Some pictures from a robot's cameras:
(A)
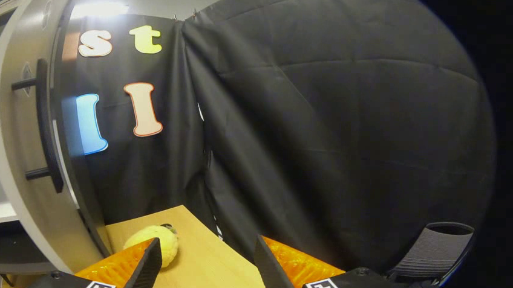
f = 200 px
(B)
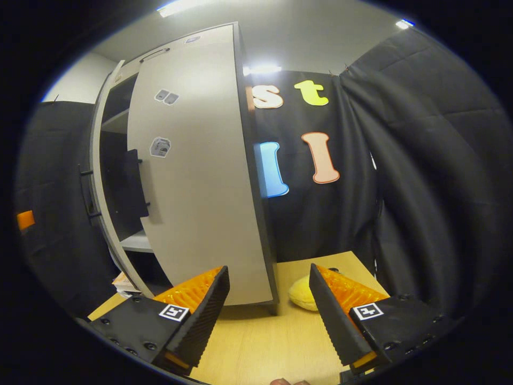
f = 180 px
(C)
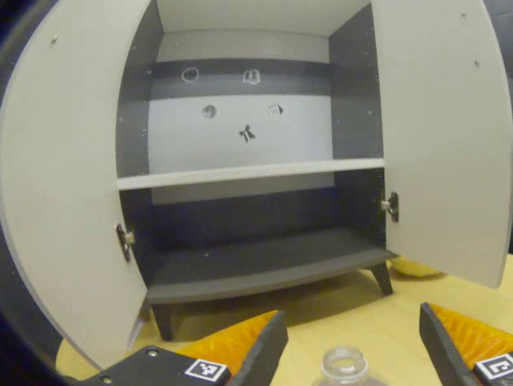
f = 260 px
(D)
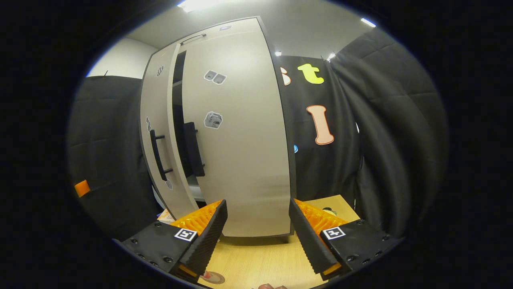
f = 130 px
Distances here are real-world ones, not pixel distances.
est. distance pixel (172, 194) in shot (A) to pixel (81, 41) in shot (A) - 1054 millimeters
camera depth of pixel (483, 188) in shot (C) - 236 millimeters
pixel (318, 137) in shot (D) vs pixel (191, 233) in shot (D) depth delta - 737 millimeters
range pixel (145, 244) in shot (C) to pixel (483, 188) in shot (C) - 615 millimeters
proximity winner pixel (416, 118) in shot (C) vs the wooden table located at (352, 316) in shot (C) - pixel (416, 118) in shot (C)
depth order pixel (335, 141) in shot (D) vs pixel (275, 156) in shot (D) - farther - pixel (335, 141) in shot (D)
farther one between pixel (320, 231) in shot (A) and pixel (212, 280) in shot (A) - pixel (320, 231) in shot (A)
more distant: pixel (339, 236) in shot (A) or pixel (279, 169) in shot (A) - pixel (279, 169) in shot (A)
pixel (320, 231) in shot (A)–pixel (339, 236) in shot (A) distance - 88 millimeters
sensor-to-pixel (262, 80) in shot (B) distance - 868 millimeters
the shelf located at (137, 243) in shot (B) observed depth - 467 millimeters
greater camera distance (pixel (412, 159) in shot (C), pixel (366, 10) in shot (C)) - pixel (366, 10) in shot (C)
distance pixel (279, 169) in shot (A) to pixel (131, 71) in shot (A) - 889 millimeters
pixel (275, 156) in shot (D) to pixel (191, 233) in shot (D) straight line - 262 millimeters
